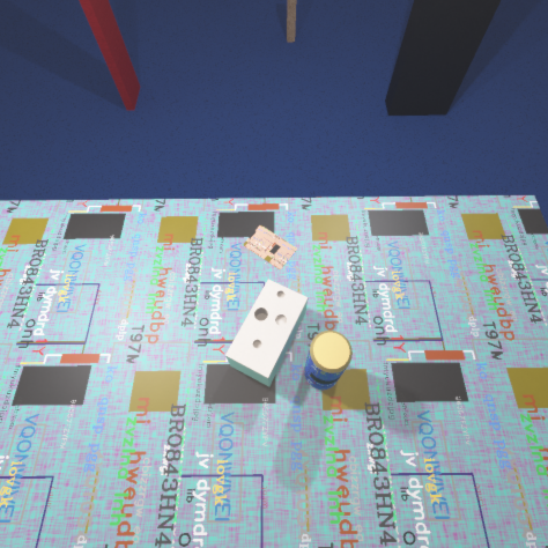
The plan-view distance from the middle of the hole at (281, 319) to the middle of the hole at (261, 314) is 3.1 centimeters.
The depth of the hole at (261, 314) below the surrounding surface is 2.6 centimeters.
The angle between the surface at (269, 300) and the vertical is 90°.
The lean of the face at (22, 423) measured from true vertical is 90°.
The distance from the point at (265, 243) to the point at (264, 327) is 19.2 centimeters.
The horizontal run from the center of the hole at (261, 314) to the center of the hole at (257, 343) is 4.4 centimeters.
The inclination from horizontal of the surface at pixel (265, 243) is 0°.
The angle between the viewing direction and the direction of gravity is 25°.
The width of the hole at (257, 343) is 1.3 centimeters.
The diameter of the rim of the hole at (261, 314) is 2.0 centimeters.
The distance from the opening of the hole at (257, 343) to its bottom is 1.0 centimeters.
